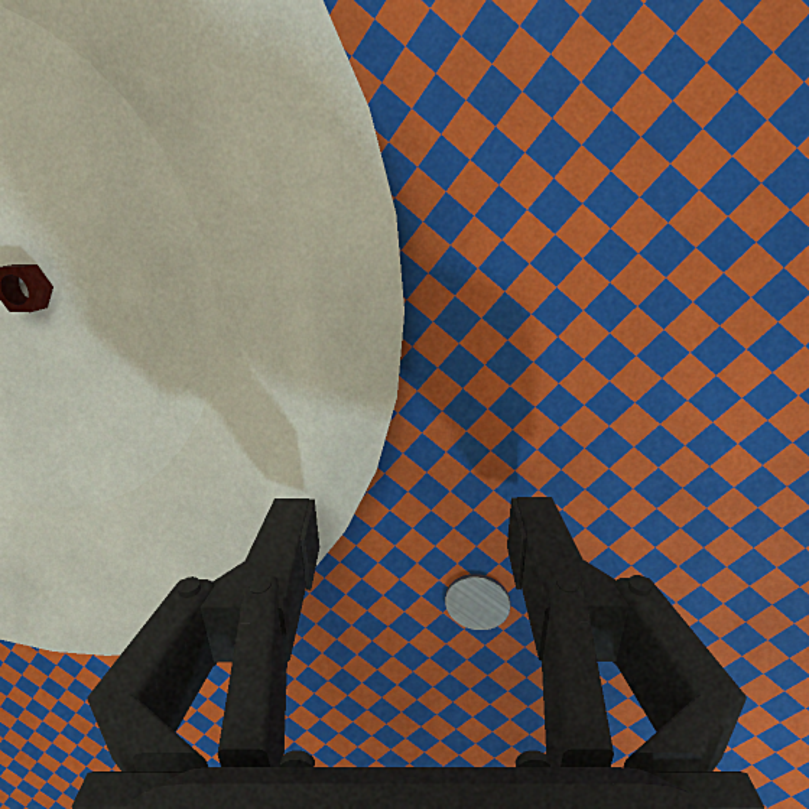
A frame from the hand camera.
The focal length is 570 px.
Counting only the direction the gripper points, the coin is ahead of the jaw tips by 1.2 centimeters.
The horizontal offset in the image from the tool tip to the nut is 11.8 centimeters to the left.
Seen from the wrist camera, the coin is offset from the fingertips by 2.1 centimeters to the right.
